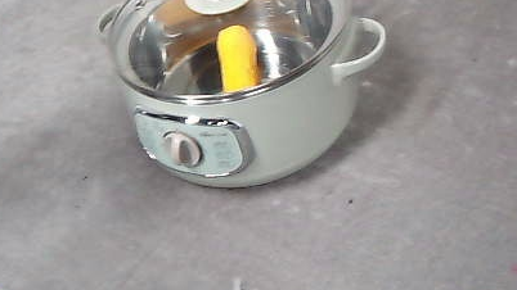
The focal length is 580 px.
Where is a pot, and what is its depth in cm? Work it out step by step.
Pixel: (216, 135)
Endpoints: (128, 108), (368, 19)
Size in the image = sqrt((368 - 128)^2 + (108 - 19)^2) = 256 px
True size: about 23.6 cm
Distance = focal length * true size / size in the image = 580 * 23.6 / 256 = 53.5 cm
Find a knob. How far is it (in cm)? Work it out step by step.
Pixel: (184, 150)
Endpoints: (166, 133), (196, 163)
Size in the image = sqrt((196 - 166)^2 + (163 - 133)^2) = 42 px
True size: about 3.9 cm
Distance = focal length * true size / size in the image = 580 * 3.9 / 42 = 53.9 cm
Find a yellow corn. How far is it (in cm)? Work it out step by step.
Pixel: (235, 44)
Endpoints: (218, 60), (257, 55)
Size in the image = sqrt((257 - 218)^2 + (60 - 55)^2) = 39 px
True size: about 4.0 cm
Distance = focal length * true size / size in the image = 580 * 4.0 / 39 = 59.5 cm
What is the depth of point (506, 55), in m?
0.640
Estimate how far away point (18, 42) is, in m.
0.844
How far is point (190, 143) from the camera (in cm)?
51.6
